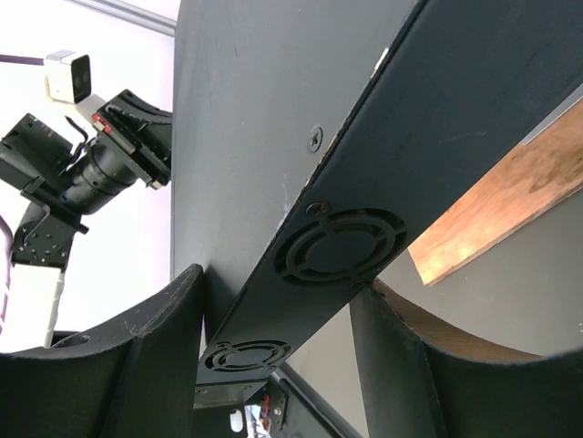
If I'm looking through this camera, how far away is the point at 375,261? Use metres. A rough figure will do.
=> 0.11m.
If you stretched a string from the point at 434,125 straight to the point at 15,295, how long would it be? Use metres. A rough figure will do.
=> 0.52m.
How far off is the point at 539,275 from whoever took this picture? Use metres. A rough figure will do.
=> 0.32m.
Tell me the distance from the viewpoint to the point at 281,60. Use metres. A rough figure will do.
=> 0.10m.
Next: the point at 150,70 or the point at 434,125, which is closer to the camera?
=> The point at 434,125.
the point at 87,318 further than 0.6m from cam
Reply YES or NO.
=> YES.
Check whether the distance from the camera to the point at 15,295 is below 0.7m. Reply YES or NO.
=> YES.
Q: distance between the point at 87,318 and the point at 375,261? Use metres. A rough figure will do.
=> 0.96m.
